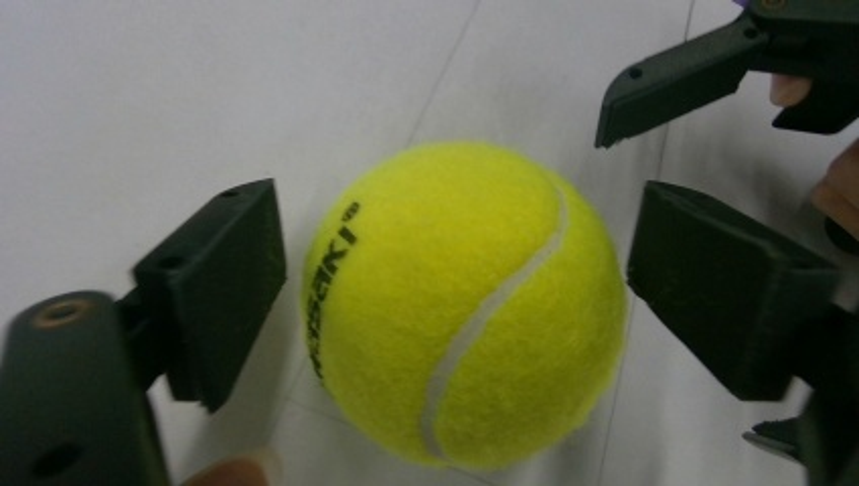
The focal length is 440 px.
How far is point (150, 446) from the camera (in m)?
0.047
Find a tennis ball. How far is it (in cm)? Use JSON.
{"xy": [462, 298], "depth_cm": 6.6}
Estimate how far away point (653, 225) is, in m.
0.091
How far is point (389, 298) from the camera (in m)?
0.067
